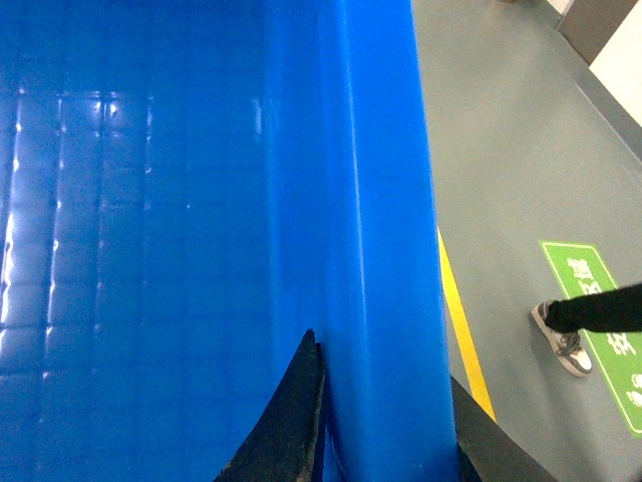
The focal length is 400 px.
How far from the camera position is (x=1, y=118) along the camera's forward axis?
0.208m

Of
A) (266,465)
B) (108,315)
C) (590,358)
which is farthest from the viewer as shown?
(590,358)

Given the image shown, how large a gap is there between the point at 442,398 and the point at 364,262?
0.025 meters

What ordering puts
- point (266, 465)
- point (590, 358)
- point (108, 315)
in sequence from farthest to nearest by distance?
point (590, 358) → point (108, 315) → point (266, 465)

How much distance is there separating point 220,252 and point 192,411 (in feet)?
0.267

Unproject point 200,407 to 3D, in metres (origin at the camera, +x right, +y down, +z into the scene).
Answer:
(-0.065, 0.079, 0.200)

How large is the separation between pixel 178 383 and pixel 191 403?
1.2 centimetres

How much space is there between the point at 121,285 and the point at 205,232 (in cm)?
4.9

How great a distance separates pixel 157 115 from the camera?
225 mm

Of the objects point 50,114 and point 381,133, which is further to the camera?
point 50,114

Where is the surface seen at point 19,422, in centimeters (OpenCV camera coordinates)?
(-14.4, 8.1, 18.5)

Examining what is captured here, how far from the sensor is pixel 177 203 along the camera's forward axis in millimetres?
218

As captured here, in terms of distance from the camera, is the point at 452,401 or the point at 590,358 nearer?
the point at 452,401

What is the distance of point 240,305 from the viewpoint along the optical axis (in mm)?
214

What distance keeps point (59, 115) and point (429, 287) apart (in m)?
0.235

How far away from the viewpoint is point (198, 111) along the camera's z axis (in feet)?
0.753

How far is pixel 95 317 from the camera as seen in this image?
0.200m

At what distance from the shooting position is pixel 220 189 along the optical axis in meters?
0.223

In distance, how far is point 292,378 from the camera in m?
0.075

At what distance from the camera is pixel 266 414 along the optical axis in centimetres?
6.8

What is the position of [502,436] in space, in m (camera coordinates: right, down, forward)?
(0.027, 0.029, 0.063)

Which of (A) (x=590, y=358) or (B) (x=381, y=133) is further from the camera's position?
(A) (x=590, y=358)

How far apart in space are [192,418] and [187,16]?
0.734ft
